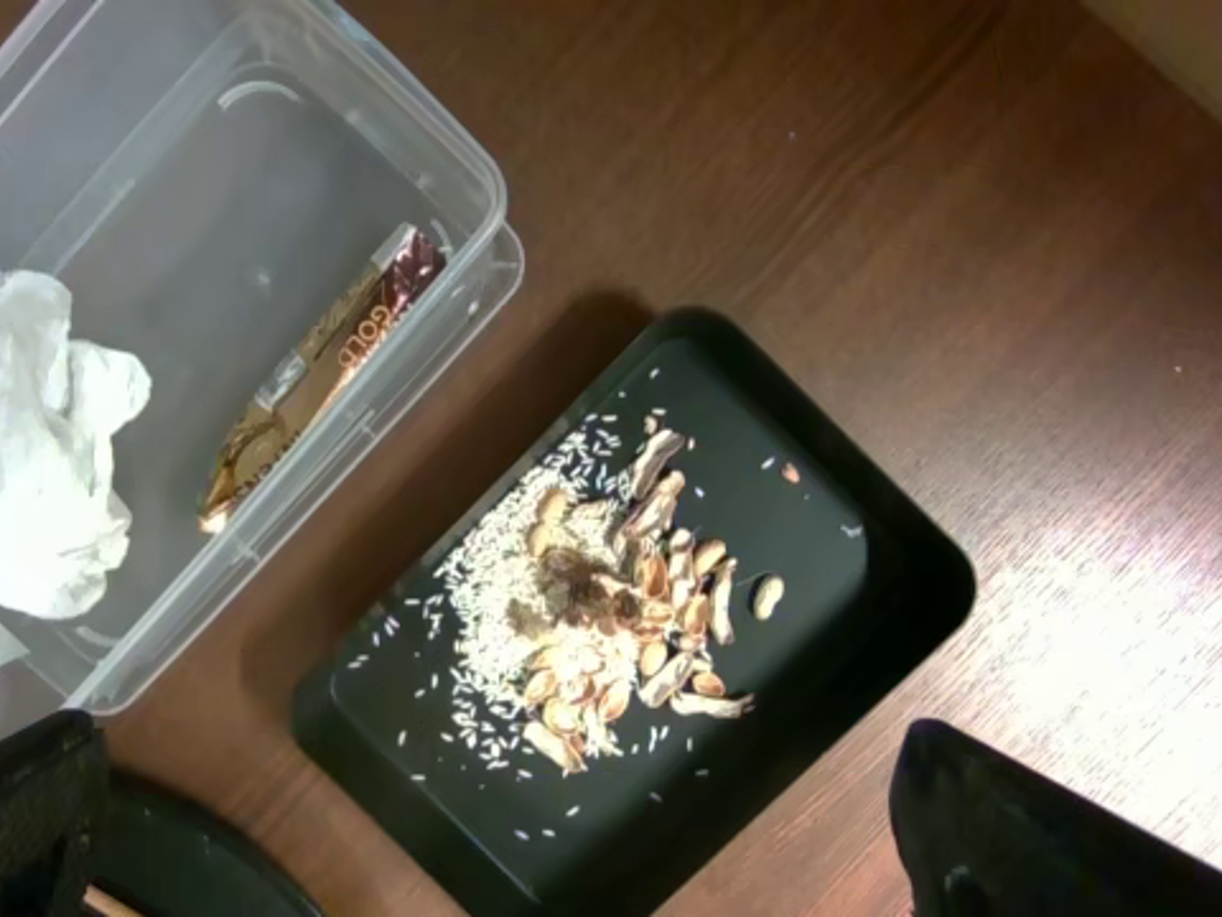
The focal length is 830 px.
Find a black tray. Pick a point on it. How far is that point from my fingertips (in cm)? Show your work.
Where the fingertips would meet: pixel (492, 759), depth ≈ 9.5 cm
Black tray: pixel (833, 531), depth ≈ 39.3 cm
Ahead = object depth − fingertip depth = 39.3 − 9.5 = 29.8 cm
Right of the fingertips ≈ 16.2 cm
Down from the fingertips ≈ 0.1 cm
Straight-line distance = √(ahead² + right² + down²) = √(29.8² + 16.2² + 0.1²) = 33.9 cm
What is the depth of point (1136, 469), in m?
0.385
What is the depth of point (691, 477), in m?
0.395
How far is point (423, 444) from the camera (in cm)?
40.8
